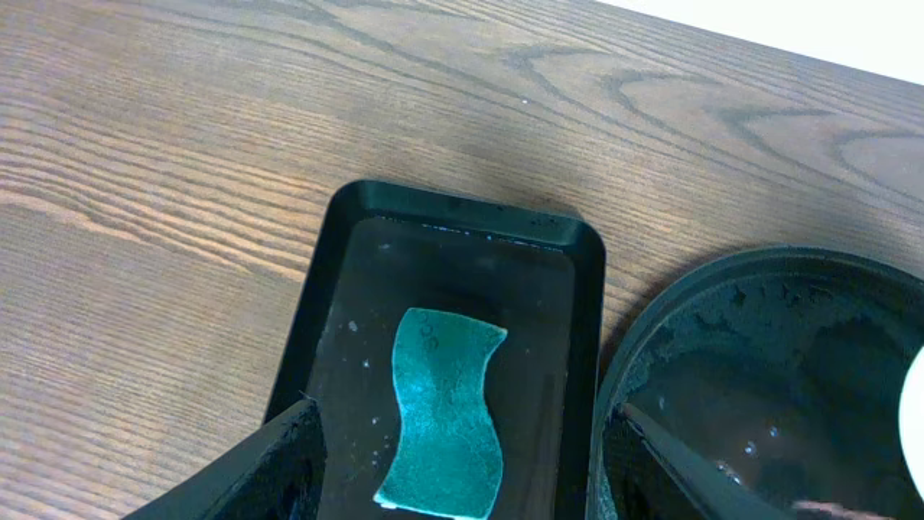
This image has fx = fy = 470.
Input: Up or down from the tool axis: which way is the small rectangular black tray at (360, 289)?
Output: down
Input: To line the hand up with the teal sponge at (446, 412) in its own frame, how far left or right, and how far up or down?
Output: left: 1.1 cm and down: 12.8 cm
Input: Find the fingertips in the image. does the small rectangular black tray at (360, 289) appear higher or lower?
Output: higher
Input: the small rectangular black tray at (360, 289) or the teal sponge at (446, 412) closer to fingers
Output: the teal sponge
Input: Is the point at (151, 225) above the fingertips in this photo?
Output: yes
